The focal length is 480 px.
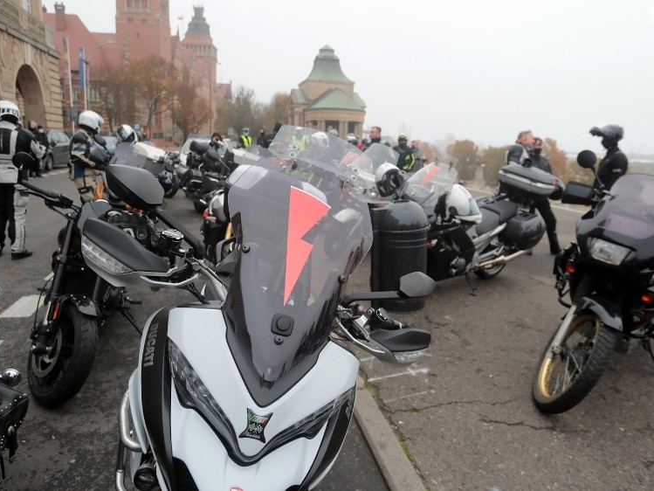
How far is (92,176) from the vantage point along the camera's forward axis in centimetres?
774

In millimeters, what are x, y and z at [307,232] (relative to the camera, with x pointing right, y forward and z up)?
(-69, 1719, 46)

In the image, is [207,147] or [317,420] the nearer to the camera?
[317,420]

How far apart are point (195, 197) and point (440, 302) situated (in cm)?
647

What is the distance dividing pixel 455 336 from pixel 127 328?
3.05 meters

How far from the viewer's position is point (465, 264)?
5.43 metres

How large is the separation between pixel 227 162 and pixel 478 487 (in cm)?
902

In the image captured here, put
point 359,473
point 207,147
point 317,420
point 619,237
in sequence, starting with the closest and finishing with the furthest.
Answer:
point 317,420 → point 359,473 → point 619,237 → point 207,147

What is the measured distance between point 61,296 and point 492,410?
298cm

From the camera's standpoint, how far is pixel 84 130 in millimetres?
7309

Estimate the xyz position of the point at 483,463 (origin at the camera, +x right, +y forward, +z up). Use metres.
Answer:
(0.92, 2.79, -1.29)

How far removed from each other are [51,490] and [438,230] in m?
4.12

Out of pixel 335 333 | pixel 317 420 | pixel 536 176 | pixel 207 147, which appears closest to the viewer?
pixel 317 420

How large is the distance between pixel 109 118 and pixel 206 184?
49955mm

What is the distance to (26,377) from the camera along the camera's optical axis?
339 centimetres

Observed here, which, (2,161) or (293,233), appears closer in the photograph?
(293,233)

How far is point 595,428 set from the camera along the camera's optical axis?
10.4ft

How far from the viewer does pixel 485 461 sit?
111 inches

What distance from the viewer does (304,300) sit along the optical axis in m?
1.60

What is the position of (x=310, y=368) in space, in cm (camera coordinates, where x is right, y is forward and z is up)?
(-5, 155, -40)

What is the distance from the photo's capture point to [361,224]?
6.42 feet

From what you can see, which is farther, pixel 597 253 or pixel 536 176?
pixel 536 176

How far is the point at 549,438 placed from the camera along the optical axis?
3.05 meters
